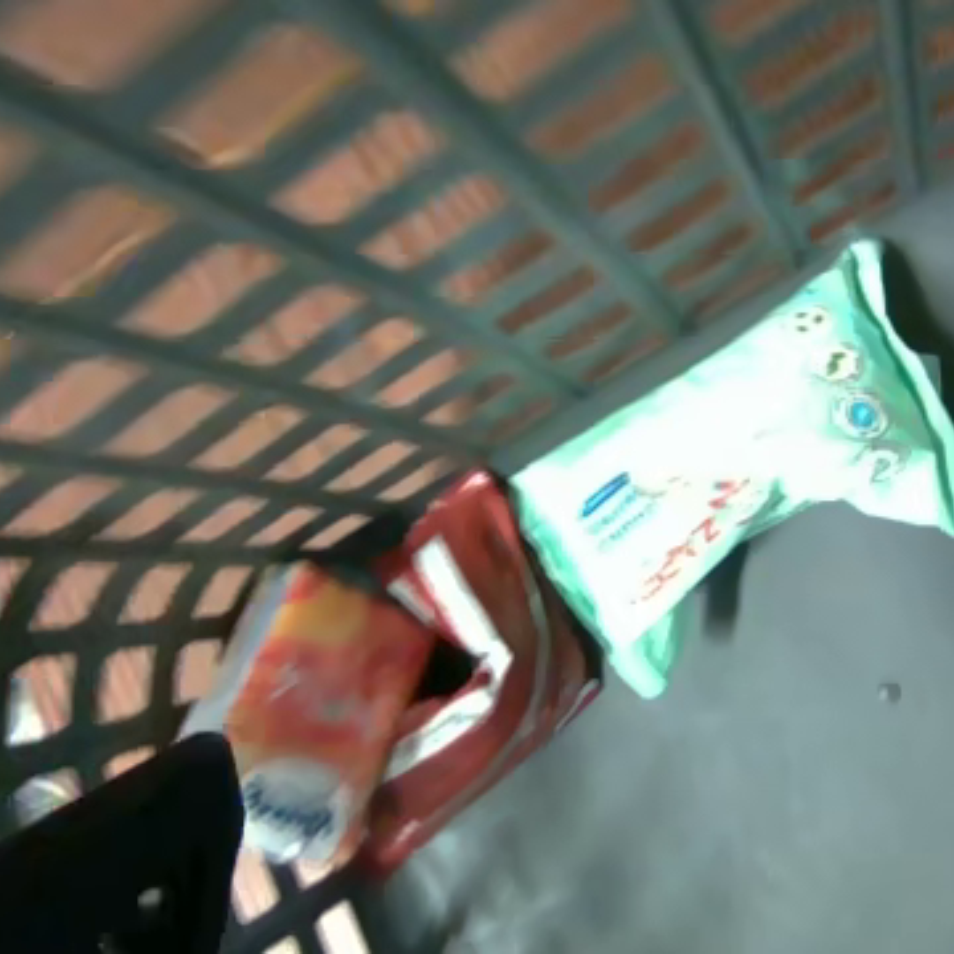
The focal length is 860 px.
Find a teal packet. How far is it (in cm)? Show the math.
Location: (801, 422)
Endpoints: (550, 573), (931, 381)
Apparent span = √((931 - 550)² + (573 - 381)²) = 427 px
Real span ≈ 11.3 cm
Distance = focal length · real span / apparent span = 860 · 11.3 / 427 = 22.8 cm
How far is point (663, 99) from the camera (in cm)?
14.8
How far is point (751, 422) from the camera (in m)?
0.22
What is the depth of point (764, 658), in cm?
25.1
